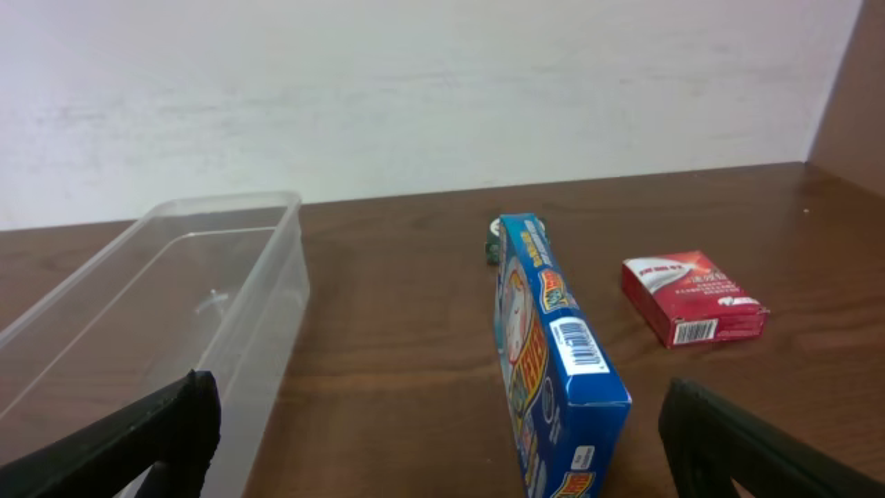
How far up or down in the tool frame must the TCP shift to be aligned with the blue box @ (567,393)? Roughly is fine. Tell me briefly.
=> You'd move 6 cm down.
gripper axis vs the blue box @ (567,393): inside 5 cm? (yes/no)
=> no
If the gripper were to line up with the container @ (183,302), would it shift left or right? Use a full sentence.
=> Aligning the TCP with the container requires a shift to the left.
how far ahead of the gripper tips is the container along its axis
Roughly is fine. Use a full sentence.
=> The approach-axis offset between the TCP and the container is 27 cm.
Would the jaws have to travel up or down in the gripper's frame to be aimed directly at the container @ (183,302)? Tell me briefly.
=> Move down.
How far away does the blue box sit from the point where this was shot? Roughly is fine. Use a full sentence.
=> Relative to the camera, the blue box sits at a depth of 18 cm.
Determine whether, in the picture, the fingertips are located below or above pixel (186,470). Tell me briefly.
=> In the picture, the fingertips are above pixel (186,470).
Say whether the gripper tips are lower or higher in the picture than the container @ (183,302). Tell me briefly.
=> In the picture, the gripper tips appear lower than the container @ (183,302).
